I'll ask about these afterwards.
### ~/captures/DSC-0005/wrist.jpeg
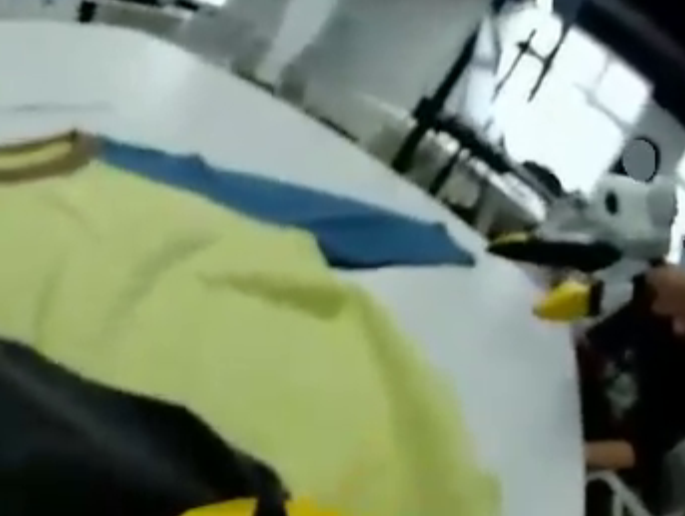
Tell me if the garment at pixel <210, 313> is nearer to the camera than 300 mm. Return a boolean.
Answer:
True
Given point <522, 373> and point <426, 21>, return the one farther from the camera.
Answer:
point <426, 21>
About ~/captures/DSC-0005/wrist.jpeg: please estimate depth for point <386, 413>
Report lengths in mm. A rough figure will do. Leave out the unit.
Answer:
193
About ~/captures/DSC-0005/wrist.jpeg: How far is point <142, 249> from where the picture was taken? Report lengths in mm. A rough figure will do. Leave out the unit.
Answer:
207
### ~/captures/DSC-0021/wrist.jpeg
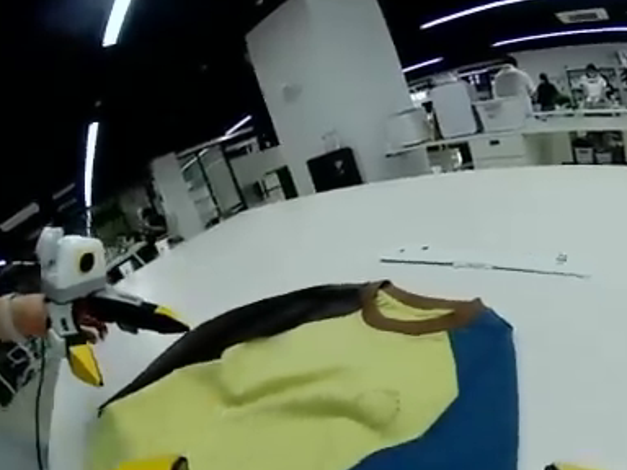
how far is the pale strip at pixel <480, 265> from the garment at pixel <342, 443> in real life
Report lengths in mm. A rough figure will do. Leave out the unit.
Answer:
270
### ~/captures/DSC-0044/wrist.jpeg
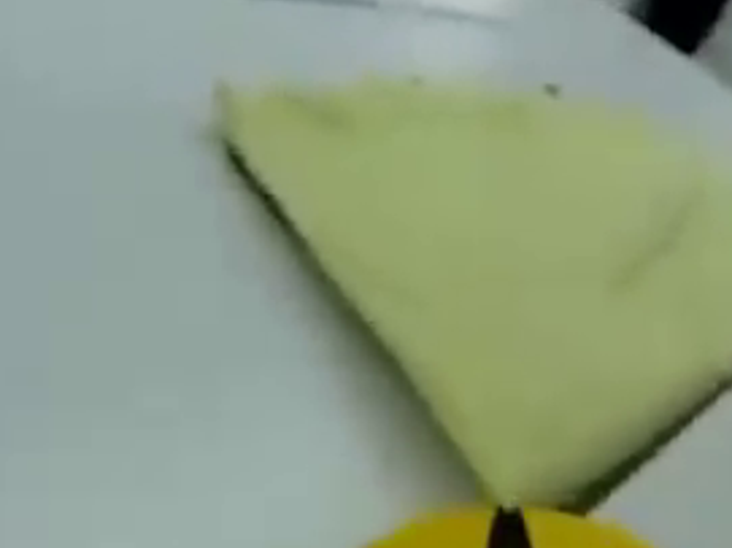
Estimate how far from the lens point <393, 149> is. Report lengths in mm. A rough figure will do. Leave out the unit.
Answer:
240
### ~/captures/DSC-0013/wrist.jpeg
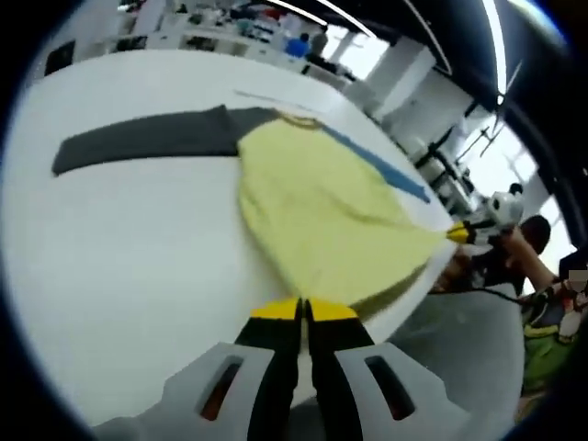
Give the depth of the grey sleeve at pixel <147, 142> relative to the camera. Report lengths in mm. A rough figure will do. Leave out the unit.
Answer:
194
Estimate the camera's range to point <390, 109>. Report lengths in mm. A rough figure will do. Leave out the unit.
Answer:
3568
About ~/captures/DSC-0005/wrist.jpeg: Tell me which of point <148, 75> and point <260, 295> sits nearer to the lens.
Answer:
point <260, 295>
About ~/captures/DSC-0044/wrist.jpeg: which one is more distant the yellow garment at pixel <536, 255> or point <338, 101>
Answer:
point <338, 101>
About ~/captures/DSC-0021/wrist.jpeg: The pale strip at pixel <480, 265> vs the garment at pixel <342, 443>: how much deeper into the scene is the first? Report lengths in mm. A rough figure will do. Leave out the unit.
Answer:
173
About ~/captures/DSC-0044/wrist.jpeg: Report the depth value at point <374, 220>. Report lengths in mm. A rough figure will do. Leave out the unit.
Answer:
199
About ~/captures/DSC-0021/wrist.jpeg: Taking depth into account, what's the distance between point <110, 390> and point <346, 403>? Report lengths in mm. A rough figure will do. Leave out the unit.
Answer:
397
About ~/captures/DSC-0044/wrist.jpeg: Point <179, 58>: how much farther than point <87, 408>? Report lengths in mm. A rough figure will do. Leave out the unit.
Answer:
142
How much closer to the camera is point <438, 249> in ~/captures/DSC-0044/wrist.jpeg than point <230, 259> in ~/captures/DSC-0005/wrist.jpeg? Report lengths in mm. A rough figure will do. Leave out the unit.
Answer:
46
